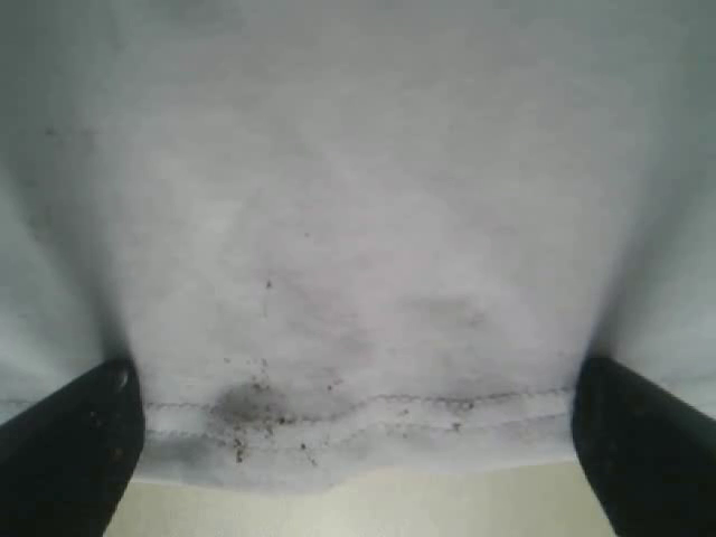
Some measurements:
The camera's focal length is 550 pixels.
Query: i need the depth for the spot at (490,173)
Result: It's about 10.1 cm away.
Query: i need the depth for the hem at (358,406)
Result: It's about 12.1 cm away.
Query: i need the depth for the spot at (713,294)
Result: It's about 11.0 cm away.
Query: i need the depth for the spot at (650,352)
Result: It's about 11.5 cm away.
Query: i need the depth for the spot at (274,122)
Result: It's about 9.9 cm away.
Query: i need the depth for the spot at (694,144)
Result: It's about 9.8 cm away.
